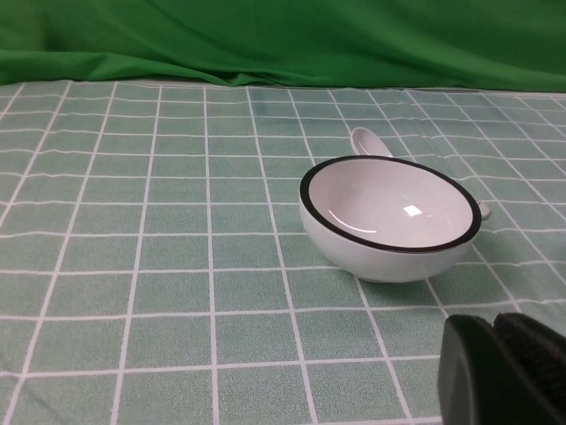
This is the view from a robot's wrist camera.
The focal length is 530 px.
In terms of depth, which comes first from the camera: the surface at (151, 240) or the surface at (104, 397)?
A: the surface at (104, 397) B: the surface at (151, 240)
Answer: A
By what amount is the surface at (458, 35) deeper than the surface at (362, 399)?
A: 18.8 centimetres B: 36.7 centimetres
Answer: B
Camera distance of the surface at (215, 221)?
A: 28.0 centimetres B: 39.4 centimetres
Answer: B
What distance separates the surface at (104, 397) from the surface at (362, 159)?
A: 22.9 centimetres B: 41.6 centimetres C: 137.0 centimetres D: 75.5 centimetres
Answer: A
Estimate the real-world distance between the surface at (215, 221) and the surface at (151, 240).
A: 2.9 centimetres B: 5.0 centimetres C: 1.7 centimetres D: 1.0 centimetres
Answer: B
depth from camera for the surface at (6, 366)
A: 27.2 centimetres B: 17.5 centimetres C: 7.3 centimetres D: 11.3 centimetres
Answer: A
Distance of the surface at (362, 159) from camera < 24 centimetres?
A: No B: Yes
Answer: A
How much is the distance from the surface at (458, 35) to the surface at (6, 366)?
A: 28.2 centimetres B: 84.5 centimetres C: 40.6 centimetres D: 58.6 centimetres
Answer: D
